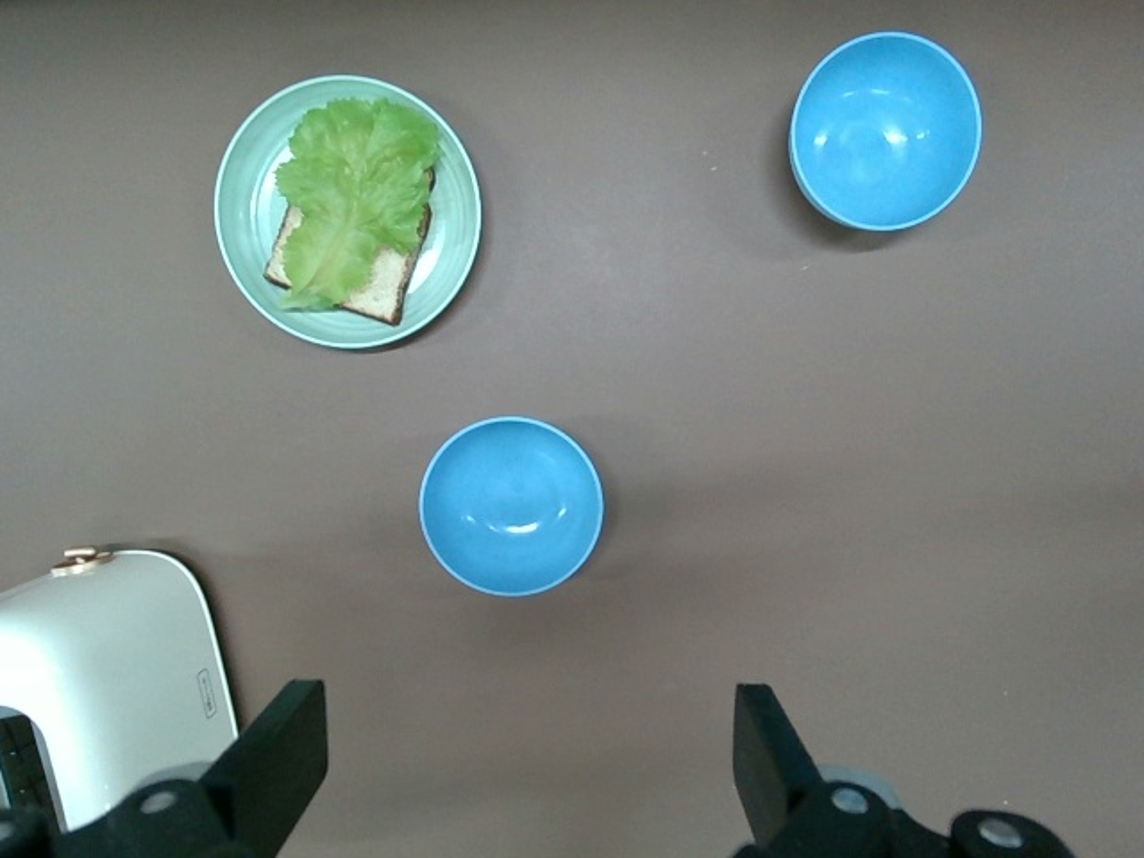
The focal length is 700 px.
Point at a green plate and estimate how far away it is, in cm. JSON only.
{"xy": [247, 201], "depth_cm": 52.6}
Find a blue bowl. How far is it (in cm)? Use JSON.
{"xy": [887, 111], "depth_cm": 51.9}
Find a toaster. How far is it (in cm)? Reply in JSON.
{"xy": [117, 705], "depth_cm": 44.2}
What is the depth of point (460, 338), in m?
0.549
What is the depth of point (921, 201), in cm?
51.0
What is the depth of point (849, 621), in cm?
57.0
